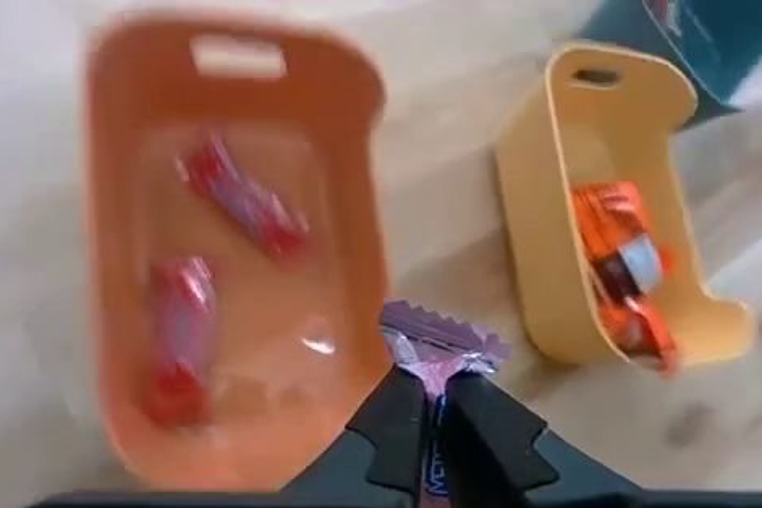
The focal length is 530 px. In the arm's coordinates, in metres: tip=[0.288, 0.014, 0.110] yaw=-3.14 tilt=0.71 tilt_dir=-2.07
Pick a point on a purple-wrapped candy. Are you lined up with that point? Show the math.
Purple-wrapped candy: at (436, 343)
Where the gripper would land if it went straight down: (299, 411)
Offset right in the picture ≈ -0.002 m
Offset up in the picture ≈ 0.008 m
Picture right, in the arm's axes = (cos(yaw), sin(yaw)) = (cos(-3.14), sin(-3.14)) = (-1.000, -0.002)
Picture up, in the arm's axes = (-sin(yaw), cos(yaw)) = (0.002, -1.000)
Move = offset right × picture right + offset up × picture up = -0.002 × (-1.000, -0.002) + 0.008 × (0.002, -1.000) = (0.002, -0.008) m
Target = tip + move = (0.288, 0.014) + (0.002, -0.008) = (0.290, 0.006) m
Distance to move = √(0.002² + (-0.008)²) = 0.008 m
Lined up (within 0.02 m)? 0.008 < 0.02, so yes
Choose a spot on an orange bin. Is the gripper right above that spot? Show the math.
Orange bin: at (230, 243)
Where the gripper would land if it went straight down: (299, 411)
Offset right in the picture ≈ -0.034 m
Offset up in the picture ≈ 0.070 m
Picture right, in the arm's axes = (cos(yaw), sin(yaw)) = (cos(-3.14), sin(-3.14)) = (-1.000, -0.002)
Picture up, in the arm's axes = (-sin(yaw), cos(yaw)) = (0.002, -1.000)
Move = offset right × picture right + offset up × picture up = -0.034 × (-1.000, -0.002) + 0.070 × (0.002, -1.000) = (0.034, -0.070) m
Target = tip + move = (0.288, 0.014) + (0.034, -0.070) = (0.322, -0.056) m
Distance to move = √(0.034² + (-0.070)²) = 0.078 m
Lined up (within 0.02 m)? 0.078 ≥ 0.02, so no
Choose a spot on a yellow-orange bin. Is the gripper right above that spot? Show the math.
Yellow-orange bin: at (613, 211)
Where the gripper would land if it went straight down: (299, 411)
Offset right in the picture ≈ 0.150 m
Offset up in the picture ≈ 0.102 m
Picture right, in the arm's axes = (cos(yaw), sin(yaw)) = (cos(-3.14), sin(-3.14)) = (-1.000, -0.002)
Picture up, in the arm's axes = (-sin(yaw), cos(yaw)) = (0.002, -1.000)
Move = offset right × picture right + offset up × picture up = 0.150 × (-1.000, -0.002) + 0.102 × (0.002, -1.000) = (-0.150, -0.102) m
Target = tip + move = (0.288, 0.014) + (-0.150, -0.102) = (0.138, -0.088) m
Distance to move = √((-0.150)² + (-0.102)²) = 0.181 m
Lined up (within 0.02 m)? 0.181 ≥ 0.02, so no
